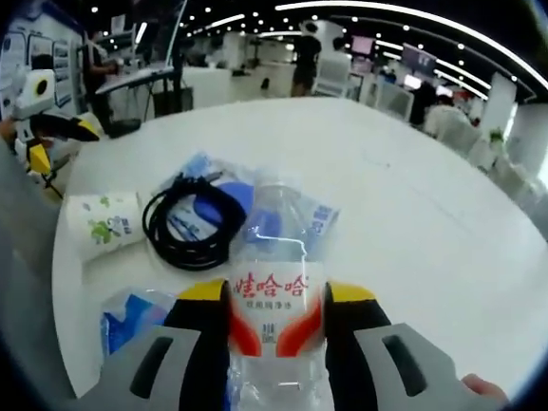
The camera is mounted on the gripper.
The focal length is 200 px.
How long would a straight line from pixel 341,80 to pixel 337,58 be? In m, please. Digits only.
0.33

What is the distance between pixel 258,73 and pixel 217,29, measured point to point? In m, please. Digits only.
1.65

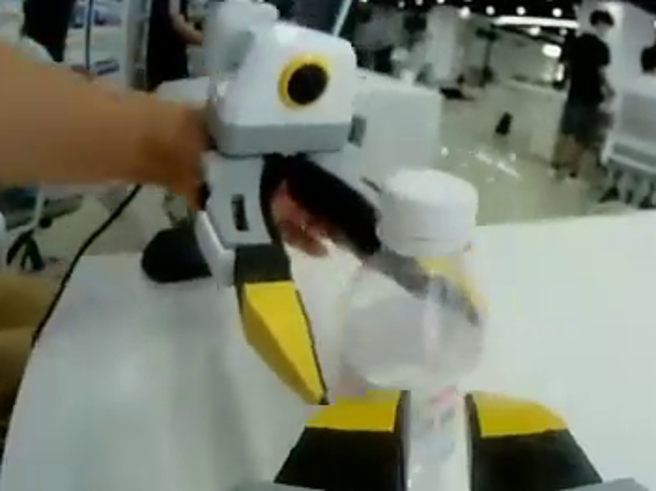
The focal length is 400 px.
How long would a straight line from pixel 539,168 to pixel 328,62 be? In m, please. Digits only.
3.88

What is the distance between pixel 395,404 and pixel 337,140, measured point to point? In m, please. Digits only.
0.16

